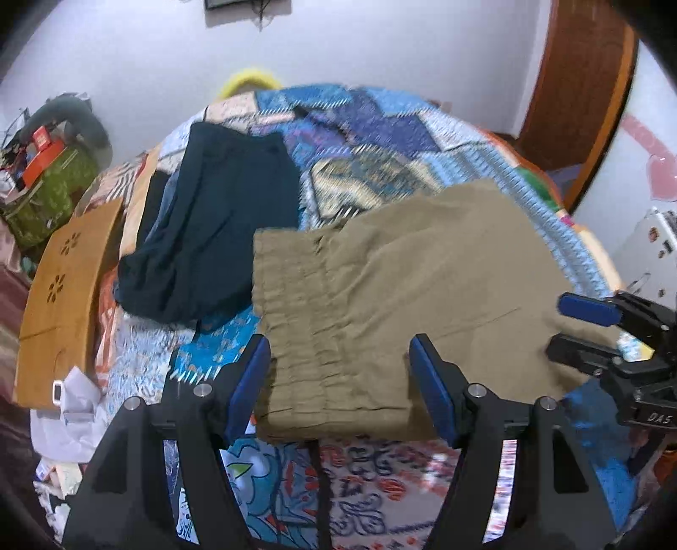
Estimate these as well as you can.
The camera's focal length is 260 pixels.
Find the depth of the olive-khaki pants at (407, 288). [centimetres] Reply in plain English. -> In camera coordinates, the olive-khaki pants at (407, 288) has a depth of 17.1 centimeters.
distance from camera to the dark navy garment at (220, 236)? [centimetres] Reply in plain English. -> From where the picture was taken, the dark navy garment at (220, 236) is about 31.1 centimeters away.
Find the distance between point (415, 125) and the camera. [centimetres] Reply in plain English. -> Looking through the camera, point (415, 125) is about 50.9 centimeters away.
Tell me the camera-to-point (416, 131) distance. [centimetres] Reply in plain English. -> Point (416, 131) lies at roughly 50.4 centimeters from the camera.
